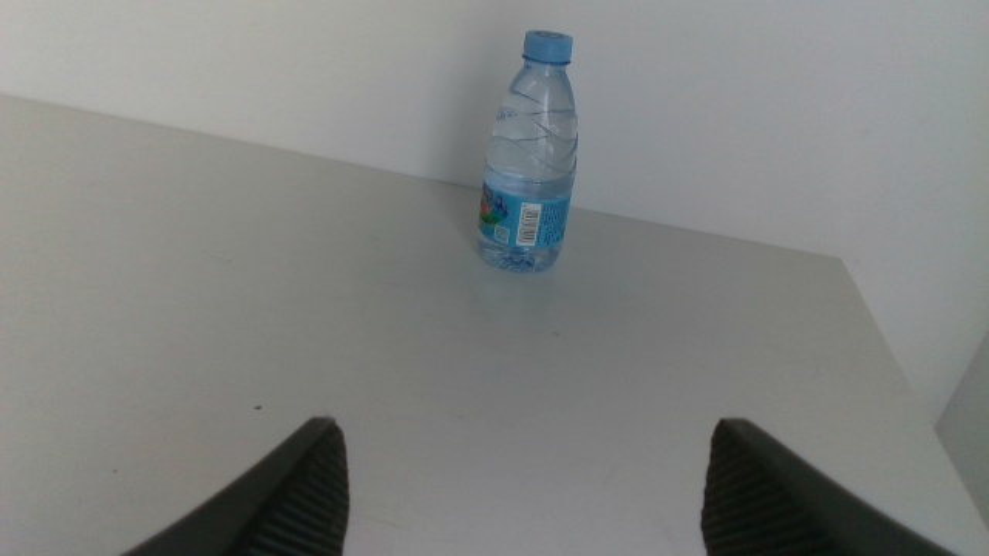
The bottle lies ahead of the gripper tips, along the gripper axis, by 0.38 m.
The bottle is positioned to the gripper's right.
